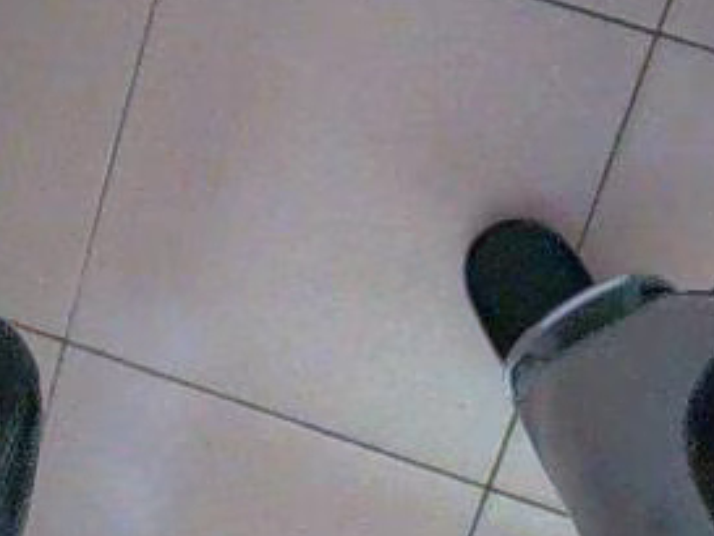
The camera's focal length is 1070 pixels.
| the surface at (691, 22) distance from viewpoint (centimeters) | 62.7 |
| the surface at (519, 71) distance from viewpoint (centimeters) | 64.0 |
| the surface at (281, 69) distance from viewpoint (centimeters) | 65.4 |
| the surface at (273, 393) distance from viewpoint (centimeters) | 69.3 |
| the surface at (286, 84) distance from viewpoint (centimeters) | 65.6 |
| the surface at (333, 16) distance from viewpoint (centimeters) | 64.5 |
